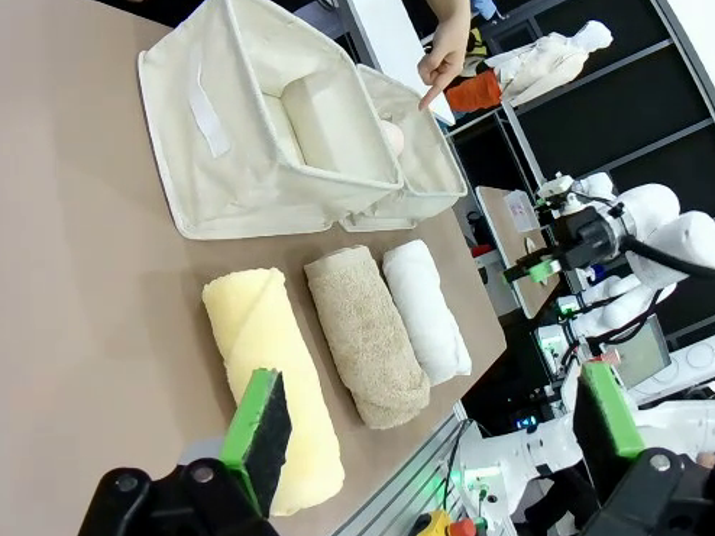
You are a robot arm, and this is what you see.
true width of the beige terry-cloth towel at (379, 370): 88 mm
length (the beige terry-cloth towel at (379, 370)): 204 mm
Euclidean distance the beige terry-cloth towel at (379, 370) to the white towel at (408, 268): 241 mm
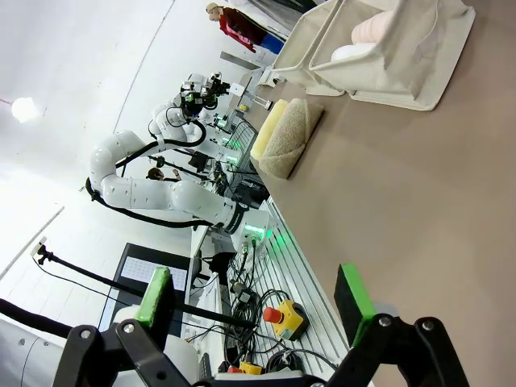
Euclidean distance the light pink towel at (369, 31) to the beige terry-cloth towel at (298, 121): 283 mm
